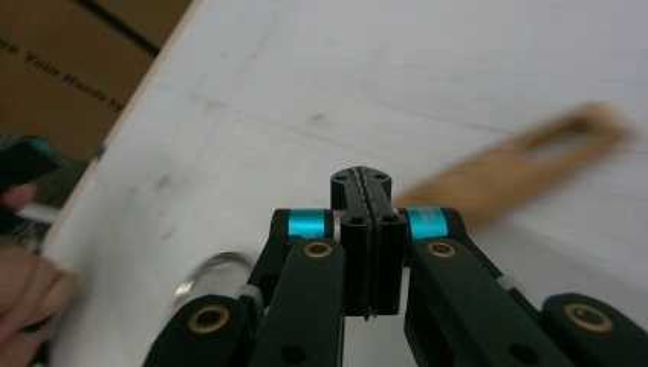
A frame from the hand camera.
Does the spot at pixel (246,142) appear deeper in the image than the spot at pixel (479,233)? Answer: Yes.
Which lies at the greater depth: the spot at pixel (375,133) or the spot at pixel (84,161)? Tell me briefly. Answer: The spot at pixel (84,161) is more distant.
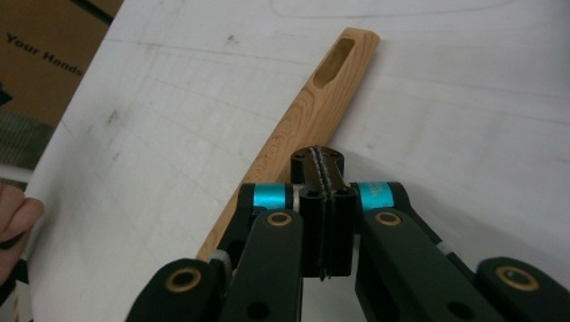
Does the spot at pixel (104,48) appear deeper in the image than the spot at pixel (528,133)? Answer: Yes.
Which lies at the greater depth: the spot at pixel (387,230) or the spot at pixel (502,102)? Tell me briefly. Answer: The spot at pixel (502,102) is more distant.
